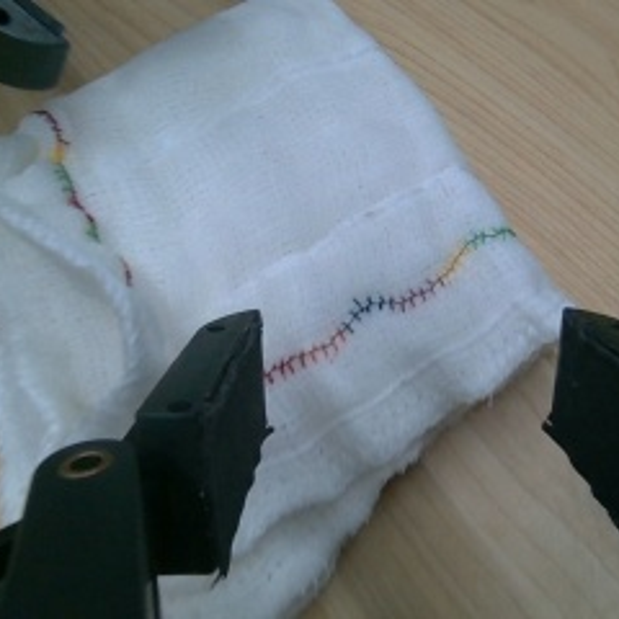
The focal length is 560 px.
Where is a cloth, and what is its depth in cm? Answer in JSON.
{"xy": [241, 179], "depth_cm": 13.9}
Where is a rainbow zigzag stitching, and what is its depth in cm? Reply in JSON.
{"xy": [395, 303], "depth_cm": 13.1}
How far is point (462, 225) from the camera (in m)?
0.139
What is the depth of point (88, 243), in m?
0.112
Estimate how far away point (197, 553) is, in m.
0.064
